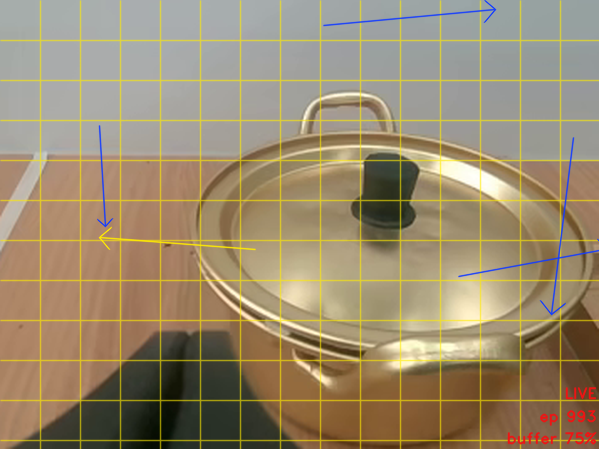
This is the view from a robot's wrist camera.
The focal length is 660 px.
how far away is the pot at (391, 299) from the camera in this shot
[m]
0.252 m
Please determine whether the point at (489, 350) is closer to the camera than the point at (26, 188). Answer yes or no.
yes
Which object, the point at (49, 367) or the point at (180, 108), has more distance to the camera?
the point at (180, 108)
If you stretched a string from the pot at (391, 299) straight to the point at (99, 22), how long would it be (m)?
0.296 m
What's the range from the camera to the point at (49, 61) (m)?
0.441 m
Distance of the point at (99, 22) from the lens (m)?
0.430 m
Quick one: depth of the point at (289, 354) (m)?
0.242 m
